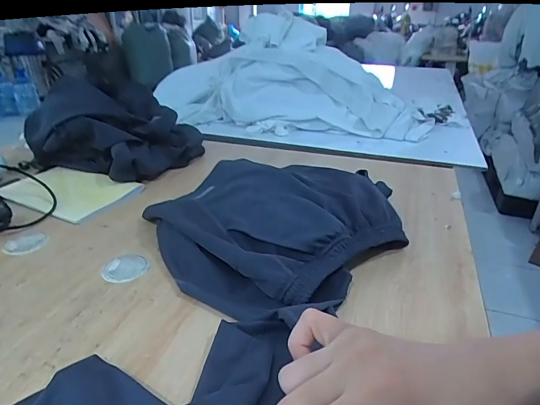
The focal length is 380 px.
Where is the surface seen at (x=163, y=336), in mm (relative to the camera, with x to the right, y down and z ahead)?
(-129, 162, 461)

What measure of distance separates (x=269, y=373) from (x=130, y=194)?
1.702 ft

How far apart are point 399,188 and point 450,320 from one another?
1.169 ft

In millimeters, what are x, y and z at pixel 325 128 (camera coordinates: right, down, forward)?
(179, -236, 1220)

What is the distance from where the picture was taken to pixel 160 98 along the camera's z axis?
4.747ft

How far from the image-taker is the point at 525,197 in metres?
2.23

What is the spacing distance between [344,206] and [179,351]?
0.32m

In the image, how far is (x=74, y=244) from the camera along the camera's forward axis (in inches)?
24.74

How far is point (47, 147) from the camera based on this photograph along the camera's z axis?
83.4cm

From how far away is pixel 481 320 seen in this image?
1.565 ft

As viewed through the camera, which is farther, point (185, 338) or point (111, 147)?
point (111, 147)

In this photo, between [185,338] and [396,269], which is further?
[396,269]

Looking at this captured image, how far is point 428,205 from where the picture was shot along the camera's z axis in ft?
2.45

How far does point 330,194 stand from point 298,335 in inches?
16.88

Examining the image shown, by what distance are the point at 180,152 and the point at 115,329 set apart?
53.9cm

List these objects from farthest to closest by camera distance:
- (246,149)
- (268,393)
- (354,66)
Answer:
(354,66) → (246,149) → (268,393)

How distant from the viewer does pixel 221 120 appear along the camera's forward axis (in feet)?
4.23

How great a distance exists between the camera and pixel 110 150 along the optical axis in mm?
841

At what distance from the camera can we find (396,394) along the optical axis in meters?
0.17

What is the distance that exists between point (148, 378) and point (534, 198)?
7.989 ft

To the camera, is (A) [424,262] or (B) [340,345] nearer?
(B) [340,345]

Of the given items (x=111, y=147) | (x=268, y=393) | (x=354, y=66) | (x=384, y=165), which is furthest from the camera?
(x=354, y=66)

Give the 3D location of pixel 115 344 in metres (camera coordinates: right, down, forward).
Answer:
(-0.179, 0.165, 0.444)
